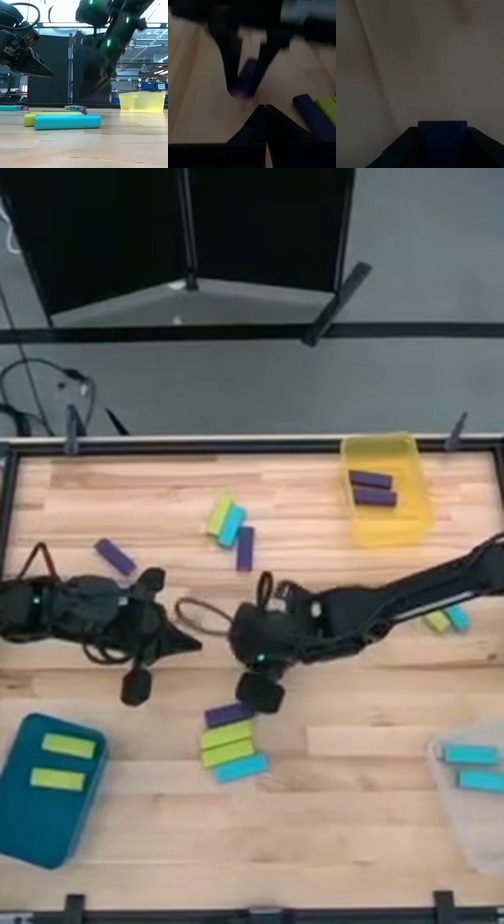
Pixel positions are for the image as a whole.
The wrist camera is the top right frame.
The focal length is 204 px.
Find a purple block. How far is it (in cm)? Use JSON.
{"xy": [443, 150], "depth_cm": 9.0}
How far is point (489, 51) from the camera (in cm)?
15.4
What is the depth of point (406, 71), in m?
0.150
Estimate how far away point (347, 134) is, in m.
0.141
